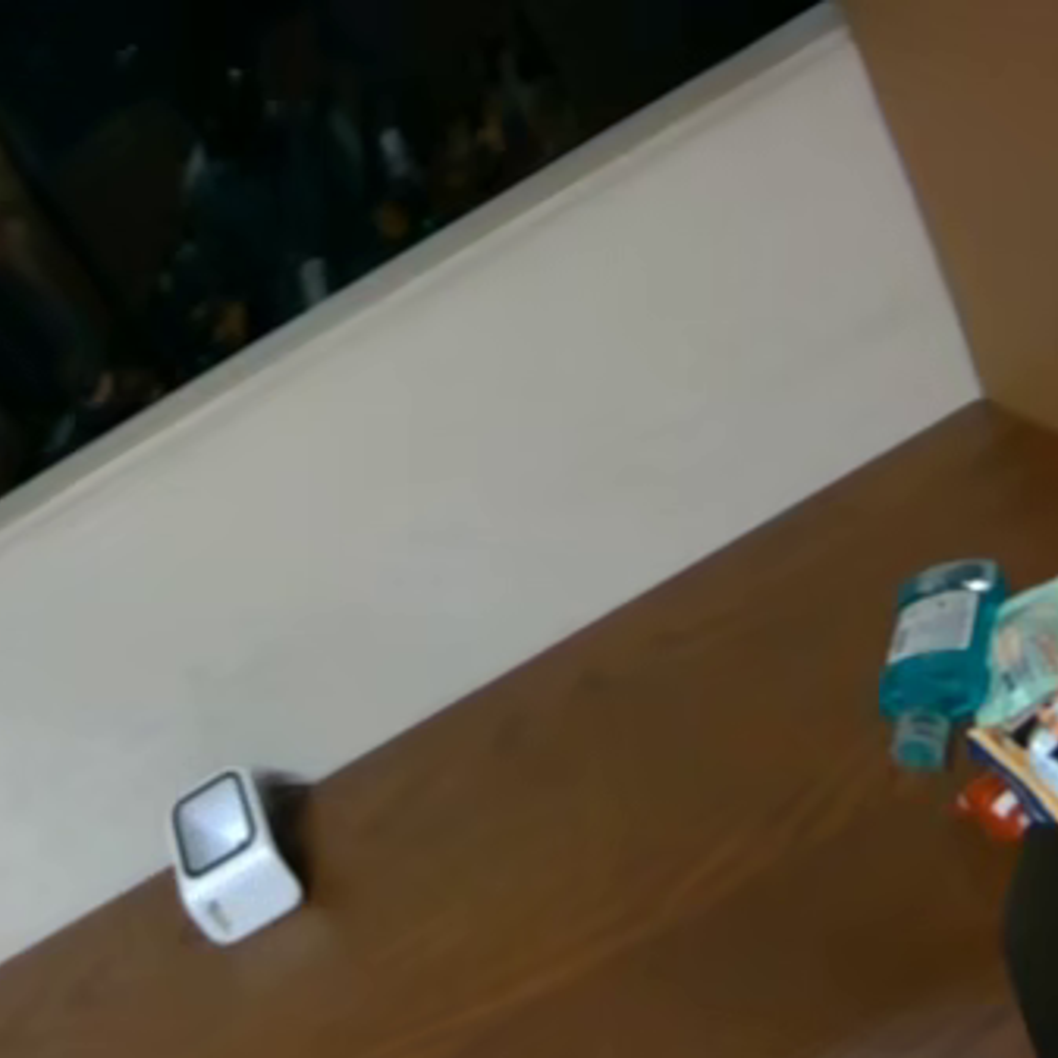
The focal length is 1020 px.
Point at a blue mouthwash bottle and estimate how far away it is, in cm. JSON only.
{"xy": [933, 676], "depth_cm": 68.6}
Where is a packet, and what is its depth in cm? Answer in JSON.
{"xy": [1031, 663], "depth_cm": 65.2}
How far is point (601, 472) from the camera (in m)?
0.909
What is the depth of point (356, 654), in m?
0.937
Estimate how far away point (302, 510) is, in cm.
87.1
